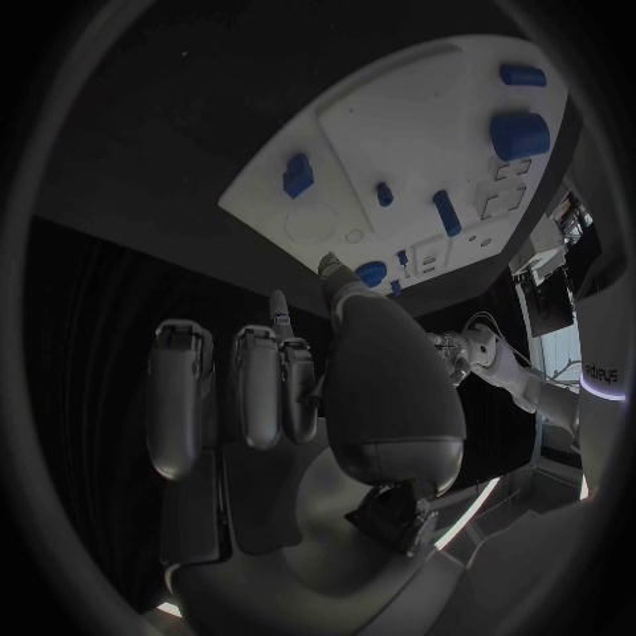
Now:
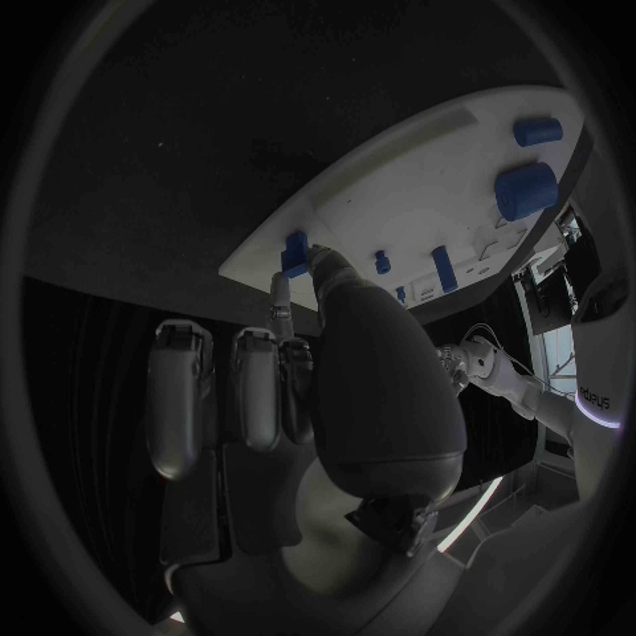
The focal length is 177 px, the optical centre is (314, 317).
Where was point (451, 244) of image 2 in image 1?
[452, 191]
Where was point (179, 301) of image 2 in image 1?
[174, 245]
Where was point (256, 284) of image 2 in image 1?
[256, 223]
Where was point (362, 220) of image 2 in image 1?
[363, 138]
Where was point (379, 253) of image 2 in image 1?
[381, 185]
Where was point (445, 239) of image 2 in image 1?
[446, 183]
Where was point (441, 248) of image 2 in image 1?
[443, 193]
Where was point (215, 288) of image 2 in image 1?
[212, 228]
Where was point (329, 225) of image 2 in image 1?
[331, 139]
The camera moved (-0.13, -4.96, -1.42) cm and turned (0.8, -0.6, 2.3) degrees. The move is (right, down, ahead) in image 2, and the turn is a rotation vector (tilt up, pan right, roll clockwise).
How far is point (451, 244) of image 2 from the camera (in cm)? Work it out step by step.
In image 1: (452, 191)
Lens distortion: too large to triangulate
Depth ~ 14.9 cm
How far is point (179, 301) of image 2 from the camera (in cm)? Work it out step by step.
In image 1: (174, 245)
Lens distortion: too large to triangulate
Depth ~ 20.6 cm
